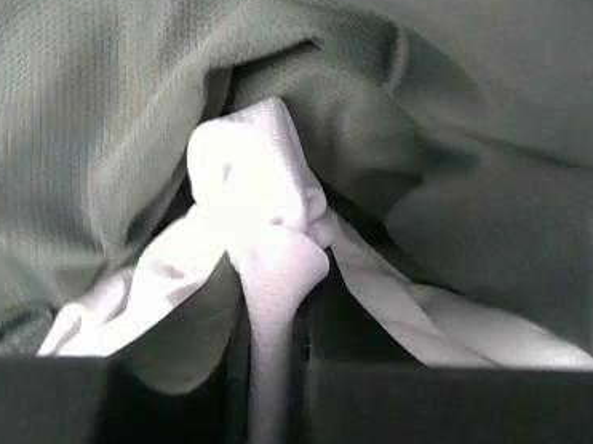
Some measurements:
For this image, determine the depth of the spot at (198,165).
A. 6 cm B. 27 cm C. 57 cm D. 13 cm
D
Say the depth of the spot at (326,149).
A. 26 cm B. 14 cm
B
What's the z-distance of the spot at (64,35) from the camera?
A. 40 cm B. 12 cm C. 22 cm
B
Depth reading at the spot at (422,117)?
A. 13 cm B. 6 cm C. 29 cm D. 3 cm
A
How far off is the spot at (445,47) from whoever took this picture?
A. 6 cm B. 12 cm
B
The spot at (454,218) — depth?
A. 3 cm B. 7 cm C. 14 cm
C
